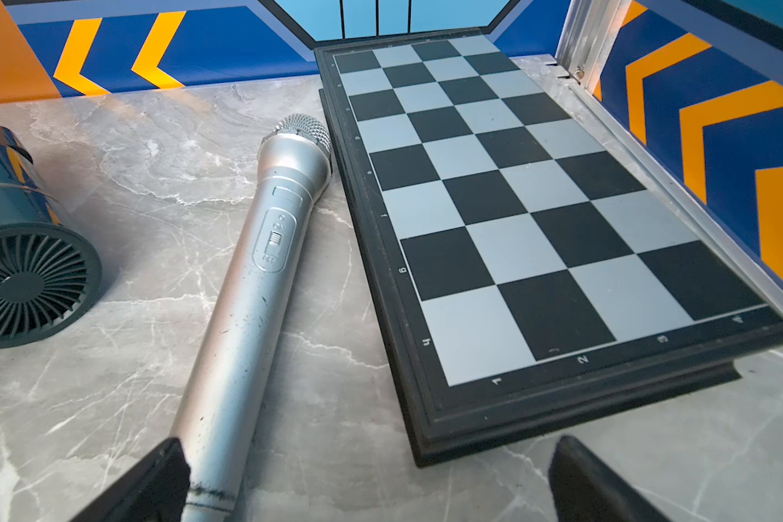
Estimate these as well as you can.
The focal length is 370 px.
Estimate the left/right move needed to align the gripper with the microphone at 247,290. (in inches)
2.3 inches to the left.
can u tell if the chessboard at 525,222 is left or right of gripper
Right.
With 8 inches more along my pointing direction, would I still be short of the chessboard at 525,222? Yes or no?
No.
Using the camera on my hand, how far up or down is the chessboard at 525,222 from where I point in inches?
0.5 inches up.
